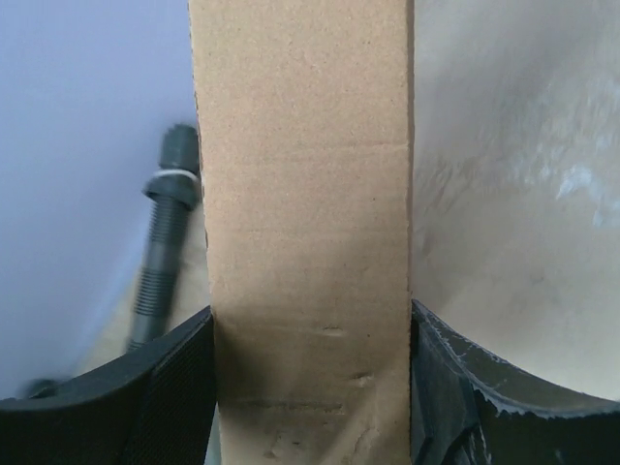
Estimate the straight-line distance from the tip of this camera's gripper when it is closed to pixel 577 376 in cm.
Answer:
27.8

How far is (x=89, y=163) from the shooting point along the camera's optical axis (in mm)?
565

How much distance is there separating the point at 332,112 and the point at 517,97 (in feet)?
1.084

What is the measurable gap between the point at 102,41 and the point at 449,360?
0.536 meters

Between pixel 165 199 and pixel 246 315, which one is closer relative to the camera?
pixel 246 315

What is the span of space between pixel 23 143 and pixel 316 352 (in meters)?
0.527

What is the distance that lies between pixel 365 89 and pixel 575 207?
30.3 centimetres

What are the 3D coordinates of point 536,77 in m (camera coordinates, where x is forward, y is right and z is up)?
(0.361, 0.204, 0.140)

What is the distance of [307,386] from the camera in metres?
0.121

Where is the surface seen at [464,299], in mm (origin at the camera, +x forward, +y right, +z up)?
(371, 141, -61)

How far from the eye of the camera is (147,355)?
0.094 m

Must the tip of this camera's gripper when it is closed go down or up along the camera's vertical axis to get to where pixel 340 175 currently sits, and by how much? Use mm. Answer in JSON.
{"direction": "up", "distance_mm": 40}

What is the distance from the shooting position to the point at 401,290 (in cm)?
11.2

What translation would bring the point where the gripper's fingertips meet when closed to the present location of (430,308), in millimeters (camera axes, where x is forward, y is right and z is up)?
(239, 111, -47)

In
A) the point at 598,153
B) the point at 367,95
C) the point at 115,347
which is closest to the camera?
the point at 367,95

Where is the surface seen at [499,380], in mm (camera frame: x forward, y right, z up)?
(76, 36, -28)

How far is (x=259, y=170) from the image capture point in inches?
4.54

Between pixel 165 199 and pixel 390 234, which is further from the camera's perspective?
pixel 165 199

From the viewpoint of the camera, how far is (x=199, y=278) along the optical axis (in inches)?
22.76

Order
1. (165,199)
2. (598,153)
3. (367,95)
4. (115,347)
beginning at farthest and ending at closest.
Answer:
(115,347) → (165,199) → (598,153) → (367,95)

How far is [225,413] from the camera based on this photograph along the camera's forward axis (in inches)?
5.00

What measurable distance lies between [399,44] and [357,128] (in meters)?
0.023

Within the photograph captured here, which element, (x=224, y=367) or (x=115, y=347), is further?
(x=115, y=347)

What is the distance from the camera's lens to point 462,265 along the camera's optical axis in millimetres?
376

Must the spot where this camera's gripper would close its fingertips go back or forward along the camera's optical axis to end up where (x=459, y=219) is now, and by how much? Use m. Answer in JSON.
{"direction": "forward", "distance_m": 0.235}

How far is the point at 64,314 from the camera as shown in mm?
689

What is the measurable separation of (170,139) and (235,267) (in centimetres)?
50.6
